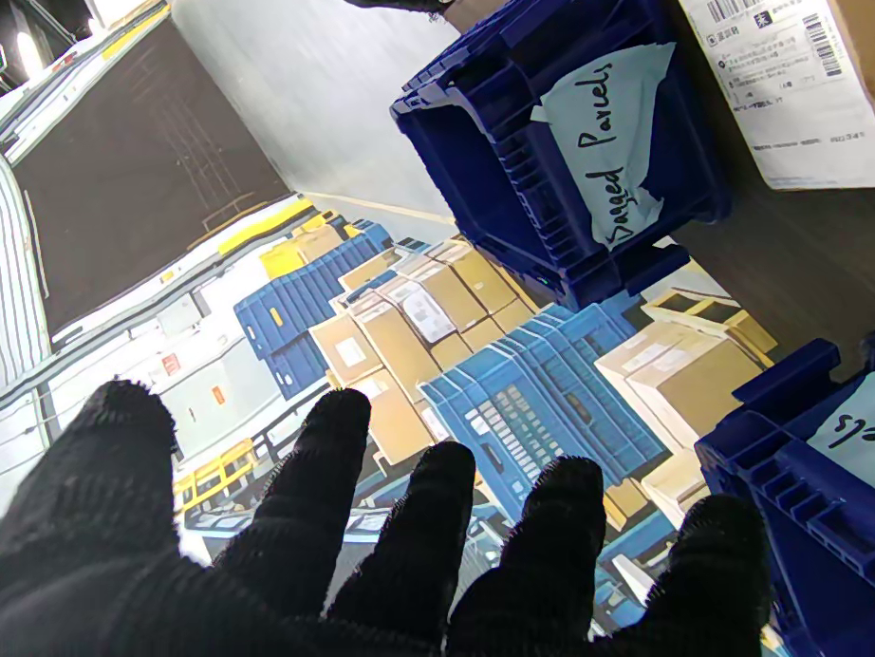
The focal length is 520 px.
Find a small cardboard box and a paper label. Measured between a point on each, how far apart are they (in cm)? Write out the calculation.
Small cardboard box: at (352, 359), depth: about 59.9 cm
Paper label: at (761, 19), depth: about 23.0 cm
Offset in the image plane: about 27.5 cm
Depth offset = 59.9 - 23.0 = 36.9 cm
Total distance = sqrt(offset in the image plane^2 + depth offset^2) = sqrt(27.5^2 + 36.9^2) = 46.0 cm
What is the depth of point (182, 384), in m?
0.641
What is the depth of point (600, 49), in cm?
33.5
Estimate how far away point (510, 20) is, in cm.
33.1
